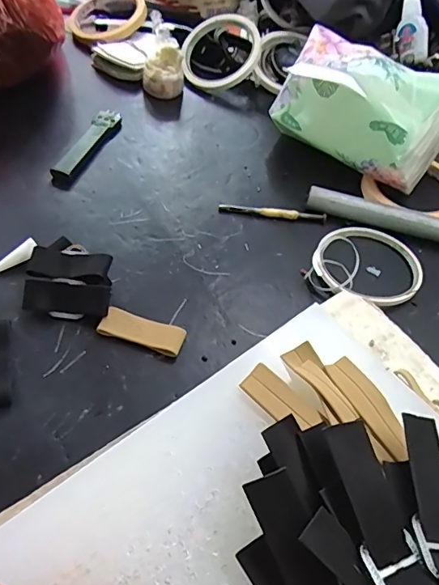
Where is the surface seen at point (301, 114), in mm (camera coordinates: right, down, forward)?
(75, -163, 431)

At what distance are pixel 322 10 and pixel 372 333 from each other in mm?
372

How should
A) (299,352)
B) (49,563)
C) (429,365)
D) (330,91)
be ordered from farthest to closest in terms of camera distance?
(330,91), (429,365), (299,352), (49,563)

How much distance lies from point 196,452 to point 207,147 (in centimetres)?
31.9

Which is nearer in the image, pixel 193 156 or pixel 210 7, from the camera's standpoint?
pixel 193 156

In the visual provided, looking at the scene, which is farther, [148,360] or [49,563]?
[148,360]

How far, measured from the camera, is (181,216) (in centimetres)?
41.1

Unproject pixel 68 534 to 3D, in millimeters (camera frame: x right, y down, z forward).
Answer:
(-70, 112, 218)

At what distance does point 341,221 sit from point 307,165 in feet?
0.27

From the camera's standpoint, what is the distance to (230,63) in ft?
1.80

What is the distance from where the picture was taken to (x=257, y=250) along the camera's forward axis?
398mm

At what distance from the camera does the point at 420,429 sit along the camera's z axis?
0.24 meters

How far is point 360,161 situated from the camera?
0.42m

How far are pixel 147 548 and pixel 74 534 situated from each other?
0.113 ft

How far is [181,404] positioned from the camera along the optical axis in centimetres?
26.1

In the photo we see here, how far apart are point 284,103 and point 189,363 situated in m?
0.26

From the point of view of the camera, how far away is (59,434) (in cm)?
28.9

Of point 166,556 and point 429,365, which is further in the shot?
point 429,365

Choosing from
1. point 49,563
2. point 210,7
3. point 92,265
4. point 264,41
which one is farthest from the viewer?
point 210,7

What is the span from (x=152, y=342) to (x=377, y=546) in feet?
0.61

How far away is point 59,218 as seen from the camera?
397 mm

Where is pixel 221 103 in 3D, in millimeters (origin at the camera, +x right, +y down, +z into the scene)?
(2, -209, 520)

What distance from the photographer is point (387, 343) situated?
1.039ft
